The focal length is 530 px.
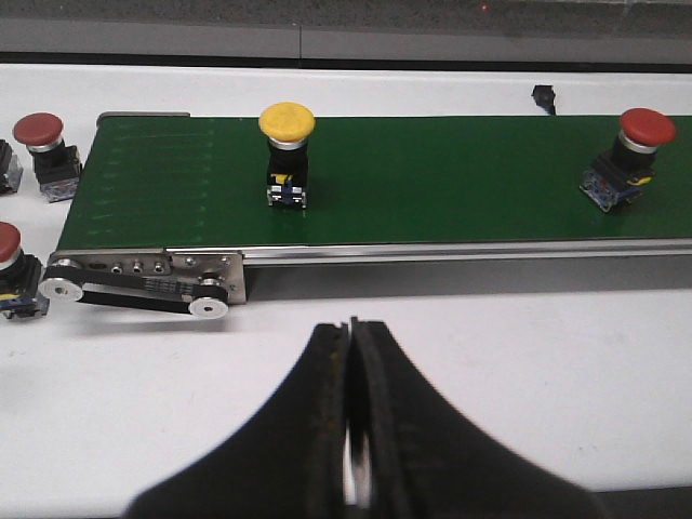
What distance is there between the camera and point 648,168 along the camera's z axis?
1.288 ft

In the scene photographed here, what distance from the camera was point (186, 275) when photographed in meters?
0.392

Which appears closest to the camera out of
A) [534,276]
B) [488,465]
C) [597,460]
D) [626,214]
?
[488,465]

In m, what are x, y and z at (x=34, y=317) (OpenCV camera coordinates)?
(-0.241, 0.063, 0.412)

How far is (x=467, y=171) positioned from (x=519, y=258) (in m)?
0.085

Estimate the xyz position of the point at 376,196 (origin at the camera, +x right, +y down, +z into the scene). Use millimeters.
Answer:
(24, -31, 422)

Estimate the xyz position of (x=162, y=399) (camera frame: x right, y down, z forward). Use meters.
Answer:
(-0.130, 0.116, 0.378)

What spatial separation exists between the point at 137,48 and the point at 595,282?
0.555 meters

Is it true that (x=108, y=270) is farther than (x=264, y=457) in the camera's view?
Yes

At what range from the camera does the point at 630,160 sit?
390 millimetres

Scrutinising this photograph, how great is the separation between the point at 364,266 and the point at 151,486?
0.229 metres

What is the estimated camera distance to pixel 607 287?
0.464 meters

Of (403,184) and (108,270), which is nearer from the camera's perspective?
(108,270)

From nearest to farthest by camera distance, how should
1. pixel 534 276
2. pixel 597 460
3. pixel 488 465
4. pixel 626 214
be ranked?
pixel 488 465
pixel 597 460
pixel 626 214
pixel 534 276

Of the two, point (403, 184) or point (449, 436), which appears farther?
point (403, 184)

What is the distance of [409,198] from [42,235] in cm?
31.8

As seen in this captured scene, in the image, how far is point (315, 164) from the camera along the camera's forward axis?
1.446ft

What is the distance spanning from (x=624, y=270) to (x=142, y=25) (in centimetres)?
56.3

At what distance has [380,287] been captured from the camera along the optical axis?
451 mm

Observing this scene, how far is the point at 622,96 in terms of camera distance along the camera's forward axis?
652 millimetres

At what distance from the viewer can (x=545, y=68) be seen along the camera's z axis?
2.217ft

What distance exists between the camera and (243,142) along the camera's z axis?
45.3 centimetres

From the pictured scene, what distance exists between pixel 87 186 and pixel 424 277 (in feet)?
0.925
